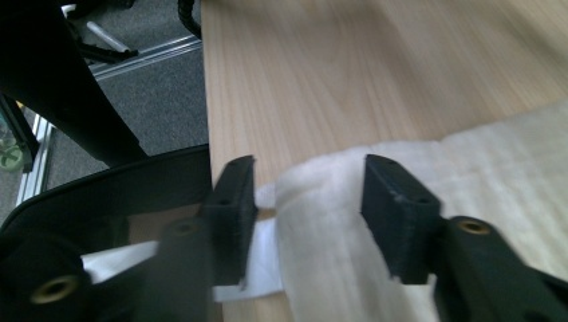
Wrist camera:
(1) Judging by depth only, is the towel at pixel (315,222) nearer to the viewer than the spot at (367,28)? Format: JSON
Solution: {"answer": true}
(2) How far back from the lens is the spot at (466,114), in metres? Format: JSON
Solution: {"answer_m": 0.135}
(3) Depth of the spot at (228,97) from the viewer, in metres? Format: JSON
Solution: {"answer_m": 0.165}
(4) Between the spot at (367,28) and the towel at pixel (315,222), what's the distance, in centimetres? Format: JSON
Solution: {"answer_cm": 11.6}
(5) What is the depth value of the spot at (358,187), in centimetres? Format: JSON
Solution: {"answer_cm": 12.9}
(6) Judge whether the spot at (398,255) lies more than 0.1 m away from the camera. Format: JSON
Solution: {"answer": false}
